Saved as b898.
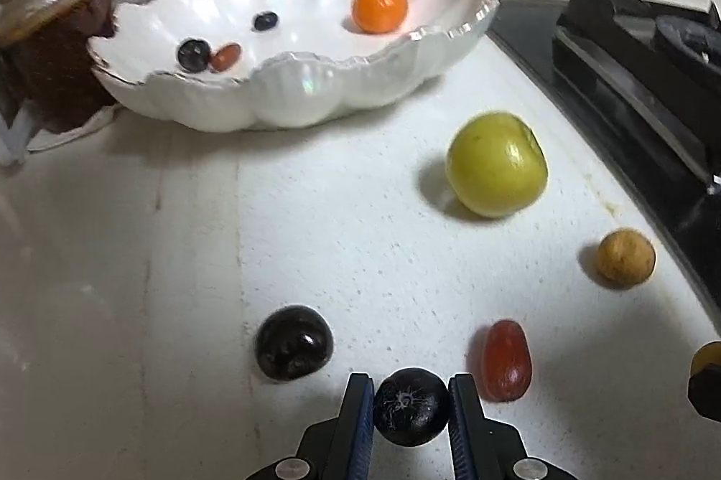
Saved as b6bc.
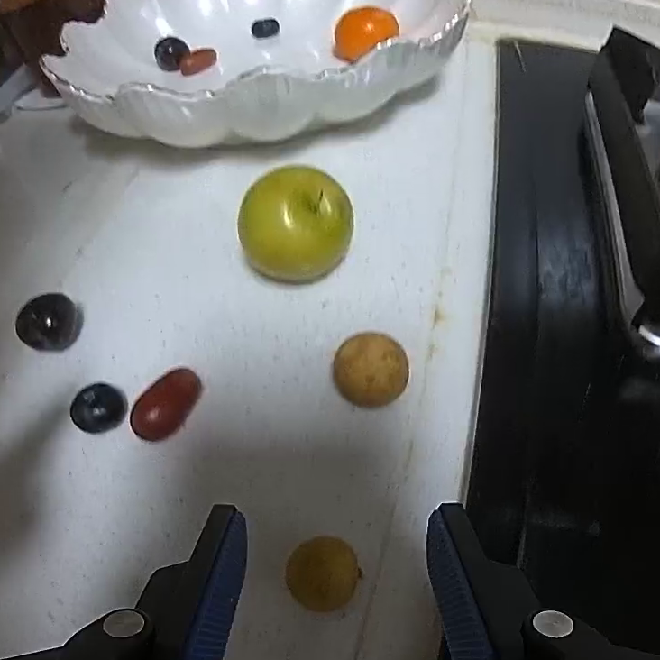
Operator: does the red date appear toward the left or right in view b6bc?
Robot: Left
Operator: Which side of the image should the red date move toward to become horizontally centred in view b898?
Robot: Left
